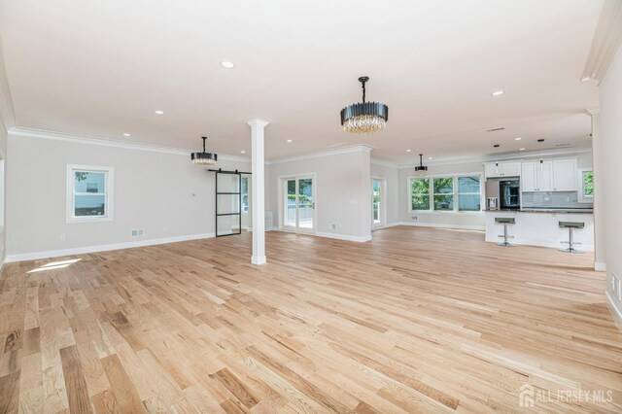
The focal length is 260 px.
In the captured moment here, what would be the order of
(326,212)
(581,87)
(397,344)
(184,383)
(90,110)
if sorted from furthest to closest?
(326,212)
(90,110)
(581,87)
(397,344)
(184,383)

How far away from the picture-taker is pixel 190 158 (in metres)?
7.91

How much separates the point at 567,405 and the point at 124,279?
5.13 m

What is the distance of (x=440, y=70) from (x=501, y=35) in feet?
2.31

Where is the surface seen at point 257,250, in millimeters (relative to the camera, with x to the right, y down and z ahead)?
(-1028, 825, 4992)

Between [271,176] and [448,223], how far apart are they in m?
7.11

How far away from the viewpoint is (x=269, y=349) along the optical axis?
219cm

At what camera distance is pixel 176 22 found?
218cm

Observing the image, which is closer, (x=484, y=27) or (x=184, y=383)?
(x=184, y=383)

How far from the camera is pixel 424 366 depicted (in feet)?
6.33

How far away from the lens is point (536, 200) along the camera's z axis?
26.7 ft

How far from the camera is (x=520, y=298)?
3186 millimetres

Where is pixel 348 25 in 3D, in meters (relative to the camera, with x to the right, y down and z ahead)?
(0.32, -1.55, 2.24)

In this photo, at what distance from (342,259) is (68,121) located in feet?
19.1

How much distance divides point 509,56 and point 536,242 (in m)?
5.63

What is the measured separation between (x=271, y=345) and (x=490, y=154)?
32.2 ft

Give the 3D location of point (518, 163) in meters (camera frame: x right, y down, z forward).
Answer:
(6.32, -1.32, 7.97)

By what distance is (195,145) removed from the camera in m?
7.03

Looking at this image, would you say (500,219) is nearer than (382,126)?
No

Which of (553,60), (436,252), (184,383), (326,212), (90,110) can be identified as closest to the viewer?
(184,383)

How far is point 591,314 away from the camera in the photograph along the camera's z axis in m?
2.76

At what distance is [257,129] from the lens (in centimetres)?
490

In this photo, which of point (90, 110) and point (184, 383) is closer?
point (184, 383)
